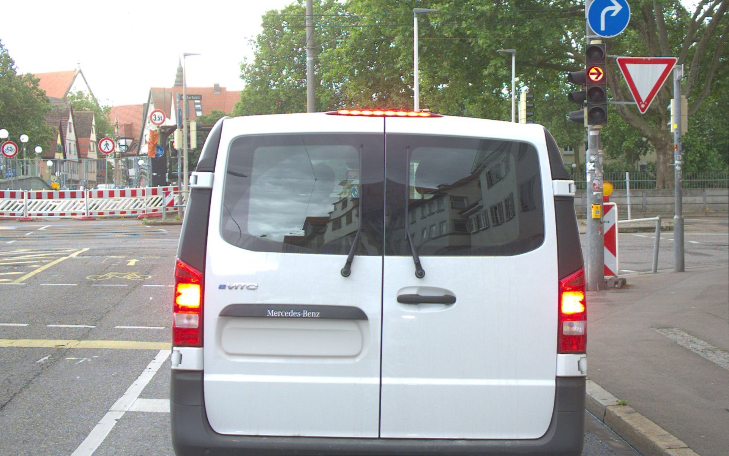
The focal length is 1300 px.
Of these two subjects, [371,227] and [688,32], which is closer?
[371,227]

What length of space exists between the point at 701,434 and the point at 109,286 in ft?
37.7

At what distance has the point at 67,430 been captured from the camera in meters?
8.18

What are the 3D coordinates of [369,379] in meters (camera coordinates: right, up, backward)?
(0.03, -0.65, -5.45)

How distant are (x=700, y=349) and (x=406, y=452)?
23.7 ft

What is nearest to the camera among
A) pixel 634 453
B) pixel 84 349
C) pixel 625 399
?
pixel 634 453

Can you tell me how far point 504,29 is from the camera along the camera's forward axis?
138 feet

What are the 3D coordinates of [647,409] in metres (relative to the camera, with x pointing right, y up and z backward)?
(1.89, -1.22, -8.63)

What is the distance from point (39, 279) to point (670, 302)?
29.4ft

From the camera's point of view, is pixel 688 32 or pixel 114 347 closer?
pixel 114 347

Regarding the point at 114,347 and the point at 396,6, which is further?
the point at 396,6

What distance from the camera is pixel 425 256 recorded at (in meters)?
5.43

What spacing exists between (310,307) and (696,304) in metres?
11.2

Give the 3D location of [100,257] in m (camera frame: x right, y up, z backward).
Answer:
(-4.76, -0.62, -23.63)

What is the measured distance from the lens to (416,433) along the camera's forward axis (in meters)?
5.46

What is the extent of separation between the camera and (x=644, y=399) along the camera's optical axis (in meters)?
9.01

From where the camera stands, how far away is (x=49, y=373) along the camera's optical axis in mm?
10530

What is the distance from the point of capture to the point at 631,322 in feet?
46.2

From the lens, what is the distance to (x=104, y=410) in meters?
8.78

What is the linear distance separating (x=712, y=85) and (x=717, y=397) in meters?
46.7

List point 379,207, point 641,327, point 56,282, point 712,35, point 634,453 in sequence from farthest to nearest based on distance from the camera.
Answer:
point 712,35, point 56,282, point 641,327, point 634,453, point 379,207

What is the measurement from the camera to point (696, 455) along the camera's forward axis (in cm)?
720

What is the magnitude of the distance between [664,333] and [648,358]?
7.06 feet
